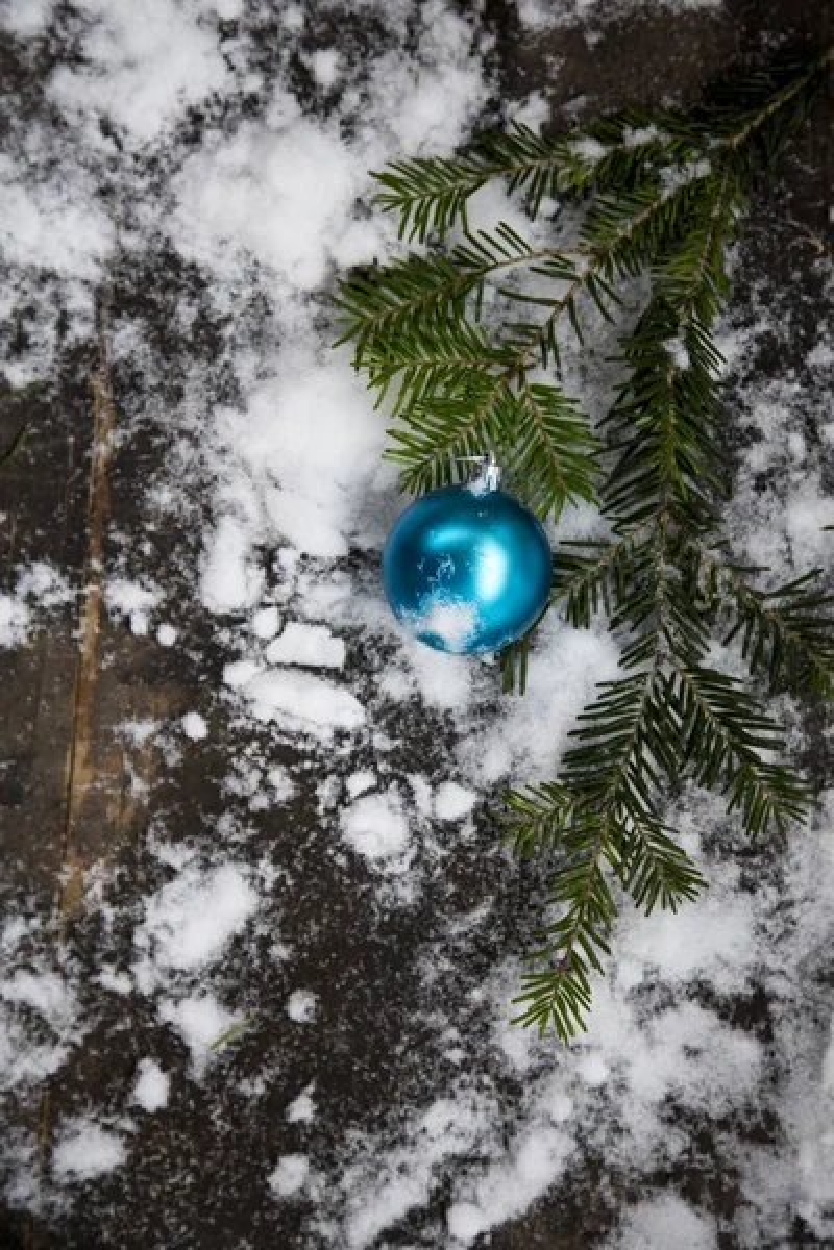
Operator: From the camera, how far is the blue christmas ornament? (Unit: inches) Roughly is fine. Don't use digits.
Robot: Twenty-two inches.
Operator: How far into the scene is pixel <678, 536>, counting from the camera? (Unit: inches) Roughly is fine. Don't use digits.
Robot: Twenty-five inches.
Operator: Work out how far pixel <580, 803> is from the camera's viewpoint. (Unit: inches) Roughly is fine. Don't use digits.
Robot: Twenty-four inches.
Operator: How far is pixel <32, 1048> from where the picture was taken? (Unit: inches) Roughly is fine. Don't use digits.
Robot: Twenty-five inches.
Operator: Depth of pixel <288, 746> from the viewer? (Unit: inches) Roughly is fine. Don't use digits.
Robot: Twenty-six inches.
